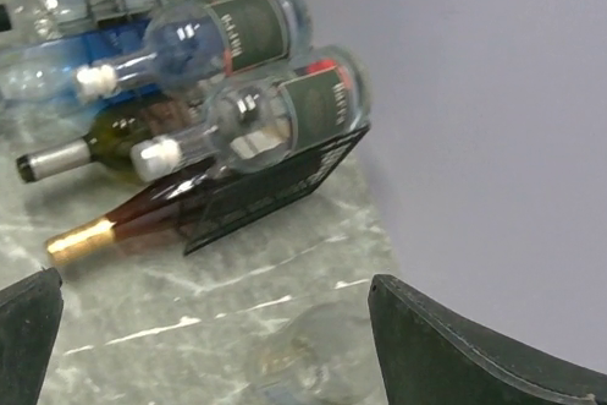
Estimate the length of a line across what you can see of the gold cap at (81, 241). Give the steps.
True span ≈ 6.5 cm
Opposite edges: (49, 255), (112, 228)
Span in the image = √((112 − 49)² + (255 − 228)²) = 69 px
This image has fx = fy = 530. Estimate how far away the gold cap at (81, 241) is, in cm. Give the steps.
Distance = focal length × true span / span in the image = 530 × 6.5 / 69 = 49.9 cm
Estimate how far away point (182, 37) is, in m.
0.488
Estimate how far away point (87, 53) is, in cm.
57.7
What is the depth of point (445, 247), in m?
0.608
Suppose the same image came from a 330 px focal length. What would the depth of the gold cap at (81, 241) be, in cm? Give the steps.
Distance = focal length × true span / span in the image = 330 × 6.5 / 69 = 31.1 cm
